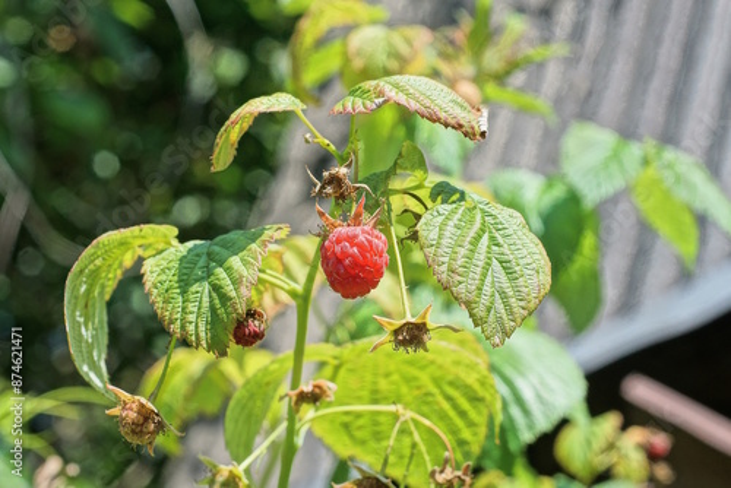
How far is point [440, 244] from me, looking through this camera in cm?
35.5 centimetres, roughly.

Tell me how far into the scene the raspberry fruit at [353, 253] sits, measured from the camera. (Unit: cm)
About 35.4 centimetres.

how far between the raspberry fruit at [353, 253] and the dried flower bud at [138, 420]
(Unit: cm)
They're about 6.6 centimetres apart.

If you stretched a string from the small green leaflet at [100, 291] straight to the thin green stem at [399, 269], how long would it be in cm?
Roughly 9.3 centimetres in a straight line.

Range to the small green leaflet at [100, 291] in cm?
Roughly 40.9 centimetres from the viewpoint.

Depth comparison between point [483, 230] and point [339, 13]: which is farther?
My answer is point [339, 13].

